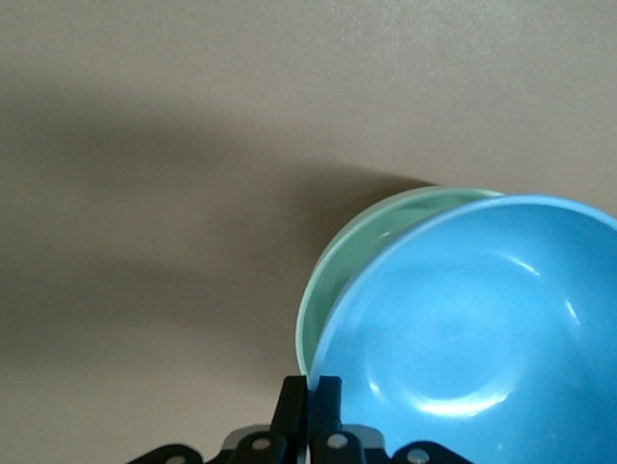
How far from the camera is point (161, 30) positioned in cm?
21.6

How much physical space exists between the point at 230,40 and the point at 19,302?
6.59 inches

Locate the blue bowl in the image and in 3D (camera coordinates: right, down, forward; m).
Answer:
(503, 342), at (0.076, 0.043, 0.186)

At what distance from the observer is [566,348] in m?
0.180

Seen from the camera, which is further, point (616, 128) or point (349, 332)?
point (616, 128)

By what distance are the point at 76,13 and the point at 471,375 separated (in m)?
0.223

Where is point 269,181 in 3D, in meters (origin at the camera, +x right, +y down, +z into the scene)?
(-0.019, -0.025, 0.243)

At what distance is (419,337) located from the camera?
0.185m

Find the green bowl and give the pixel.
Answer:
(352, 250)

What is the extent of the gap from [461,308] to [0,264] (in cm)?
21.8

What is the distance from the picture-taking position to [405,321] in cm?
18.3

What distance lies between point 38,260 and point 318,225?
0.139 m

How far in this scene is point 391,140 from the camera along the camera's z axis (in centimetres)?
24.0

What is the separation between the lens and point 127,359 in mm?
270

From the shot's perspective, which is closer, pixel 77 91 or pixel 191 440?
pixel 77 91

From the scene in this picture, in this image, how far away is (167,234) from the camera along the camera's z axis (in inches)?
9.77

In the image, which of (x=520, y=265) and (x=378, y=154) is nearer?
(x=520, y=265)

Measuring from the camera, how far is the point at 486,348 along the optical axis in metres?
0.187

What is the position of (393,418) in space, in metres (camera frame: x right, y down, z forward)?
(0.033, 0.072, 0.187)
